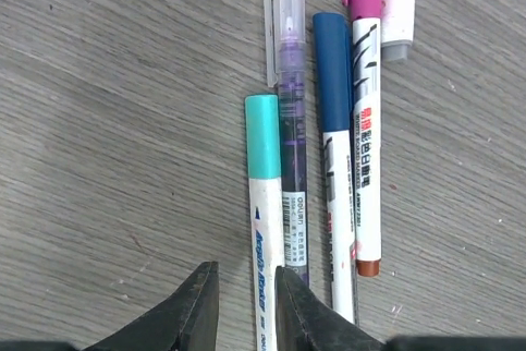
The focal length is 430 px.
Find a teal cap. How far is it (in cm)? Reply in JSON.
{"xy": [261, 106], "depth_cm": 15.4}
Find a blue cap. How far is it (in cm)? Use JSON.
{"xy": [331, 35], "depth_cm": 15.1}
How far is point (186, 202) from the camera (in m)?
0.165
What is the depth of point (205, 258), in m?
0.171
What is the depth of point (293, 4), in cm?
14.8
